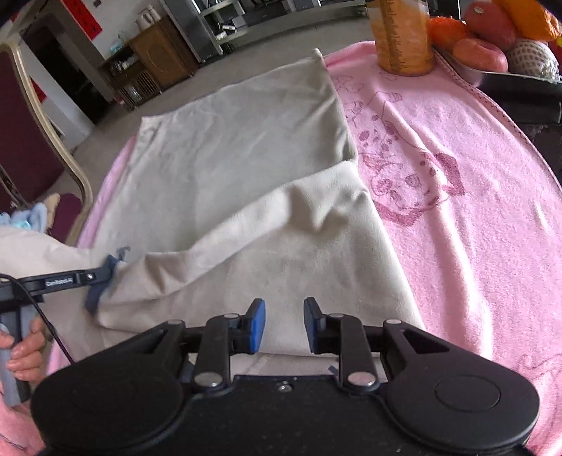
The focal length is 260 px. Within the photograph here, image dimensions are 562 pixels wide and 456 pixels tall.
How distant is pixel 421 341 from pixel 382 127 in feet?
0.785

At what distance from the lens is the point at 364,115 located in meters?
0.265

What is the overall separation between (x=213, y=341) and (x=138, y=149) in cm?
47.9

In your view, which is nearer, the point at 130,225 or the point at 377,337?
the point at 377,337

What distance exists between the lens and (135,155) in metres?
0.410

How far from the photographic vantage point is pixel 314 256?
0.636 feet

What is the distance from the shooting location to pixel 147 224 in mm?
296

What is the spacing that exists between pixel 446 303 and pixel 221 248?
17.9 centimetres

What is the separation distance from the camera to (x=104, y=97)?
2.521 meters

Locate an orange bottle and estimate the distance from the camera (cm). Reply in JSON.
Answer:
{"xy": [400, 38], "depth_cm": 23.4}

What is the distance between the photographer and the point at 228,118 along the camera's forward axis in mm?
351

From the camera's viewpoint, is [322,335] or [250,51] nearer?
[322,335]

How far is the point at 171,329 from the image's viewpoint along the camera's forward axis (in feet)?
0.263

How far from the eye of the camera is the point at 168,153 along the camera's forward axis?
368mm

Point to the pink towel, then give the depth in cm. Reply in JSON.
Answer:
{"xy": [456, 211], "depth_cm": 17.9}

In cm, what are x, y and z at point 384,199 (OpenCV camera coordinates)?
(8.2, -3.7, 20.8)

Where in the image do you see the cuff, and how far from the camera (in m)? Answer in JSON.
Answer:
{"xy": [93, 299], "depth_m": 0.262}

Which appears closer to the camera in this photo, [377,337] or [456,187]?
[377,337]

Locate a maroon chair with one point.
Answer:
[32, 133]

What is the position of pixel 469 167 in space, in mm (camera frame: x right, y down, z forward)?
(168, -70, 190)

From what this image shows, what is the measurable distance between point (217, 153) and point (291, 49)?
1546 mm
